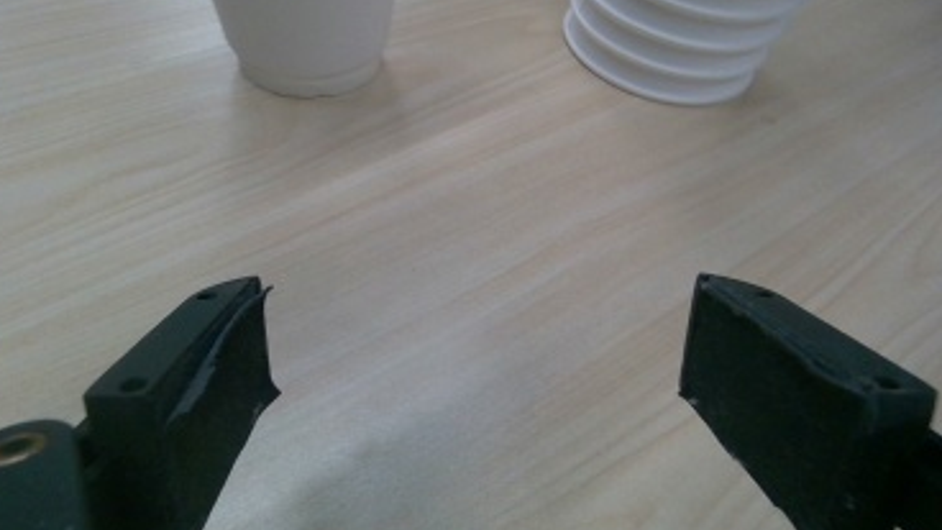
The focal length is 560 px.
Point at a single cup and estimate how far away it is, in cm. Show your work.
Pixel: (303, 24)
Endpoints: (223, 30), (387, 30)
Span in pixels = 387 - 223 = 164 px
True span ~ 6.0 cm
Distance = focal length * true span / span in pixels = 560 * 6.0 / 164 = 20.5 cm
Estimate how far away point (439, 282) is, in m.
0.17
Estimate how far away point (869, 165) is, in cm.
22.5
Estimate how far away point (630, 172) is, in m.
0.21
